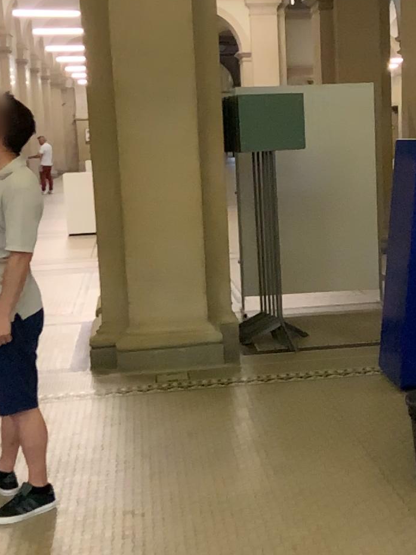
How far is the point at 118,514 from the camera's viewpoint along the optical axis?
12.9 ft

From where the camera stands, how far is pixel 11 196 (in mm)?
3822

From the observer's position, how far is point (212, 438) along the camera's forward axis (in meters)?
4.81

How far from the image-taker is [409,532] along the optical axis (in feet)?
11.7

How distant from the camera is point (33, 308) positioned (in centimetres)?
396

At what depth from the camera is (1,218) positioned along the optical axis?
3844mm
